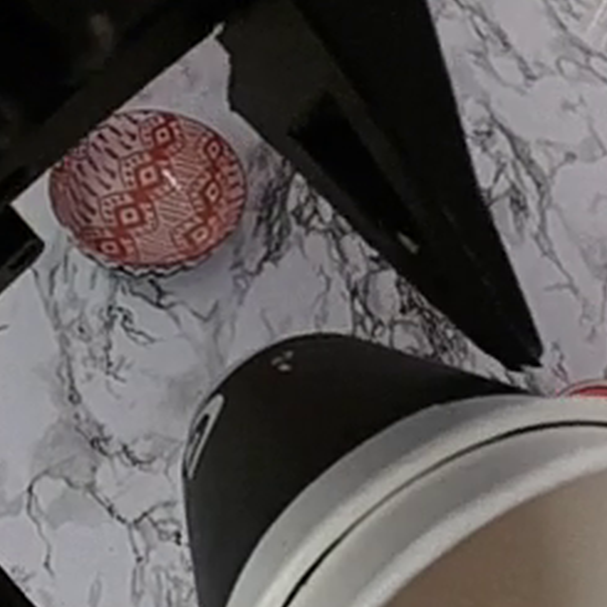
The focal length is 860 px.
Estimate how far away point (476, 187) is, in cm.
12.6
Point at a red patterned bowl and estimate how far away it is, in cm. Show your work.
Location: (149, 192)
Edge pixels: (88, 249), (214, 134)
Apparent size = √((214 − 88)² + (249 − 134)²) = 171 px
Physical size ≈ 10.8 cm
Depth = focal length × physical size / apparent size = 860 × 10.8 / 171 = 54.3 cm
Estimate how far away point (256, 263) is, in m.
0.546
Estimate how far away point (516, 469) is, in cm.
8.5
